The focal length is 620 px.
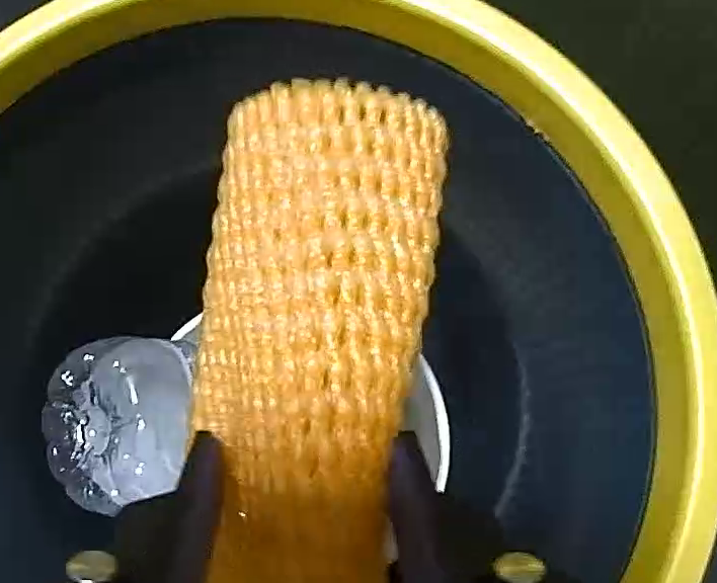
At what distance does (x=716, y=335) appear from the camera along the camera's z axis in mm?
129

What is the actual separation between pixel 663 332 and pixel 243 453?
3.95 inches

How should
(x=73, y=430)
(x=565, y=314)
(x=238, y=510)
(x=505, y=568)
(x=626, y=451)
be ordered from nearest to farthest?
(x=505, y=568)
(x=238, y=510)
(x=626, y=451)
(x=565, y=314)
(x=73, y=430)

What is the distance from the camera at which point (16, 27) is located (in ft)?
0.461

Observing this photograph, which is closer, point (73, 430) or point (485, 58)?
point (485, 58)

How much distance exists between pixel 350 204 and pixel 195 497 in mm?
67

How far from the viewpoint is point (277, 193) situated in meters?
0.130

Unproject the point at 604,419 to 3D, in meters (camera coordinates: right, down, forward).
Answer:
(0.068, 0.034, 0.159)

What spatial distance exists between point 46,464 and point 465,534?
0.547 feet

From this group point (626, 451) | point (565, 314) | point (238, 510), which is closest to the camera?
point (238, 510)

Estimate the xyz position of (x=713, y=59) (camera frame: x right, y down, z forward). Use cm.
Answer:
(27.3, -17.5, 39.4)

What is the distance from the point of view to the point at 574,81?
0.143 m

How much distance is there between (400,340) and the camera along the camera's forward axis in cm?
12.6

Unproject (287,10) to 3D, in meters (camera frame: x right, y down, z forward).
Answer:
(-0.018, -0.076, 0.156)

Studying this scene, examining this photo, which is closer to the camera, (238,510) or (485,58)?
(238,510)

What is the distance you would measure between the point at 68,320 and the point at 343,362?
0.403ft

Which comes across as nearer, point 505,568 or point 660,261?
point 505,568

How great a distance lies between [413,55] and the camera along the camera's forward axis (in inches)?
6.30

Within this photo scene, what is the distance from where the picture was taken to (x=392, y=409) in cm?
12.3

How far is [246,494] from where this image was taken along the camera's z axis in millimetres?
118

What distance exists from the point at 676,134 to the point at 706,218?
0.090m

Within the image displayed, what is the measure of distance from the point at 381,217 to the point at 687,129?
1.503ft

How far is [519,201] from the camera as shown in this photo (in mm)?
171
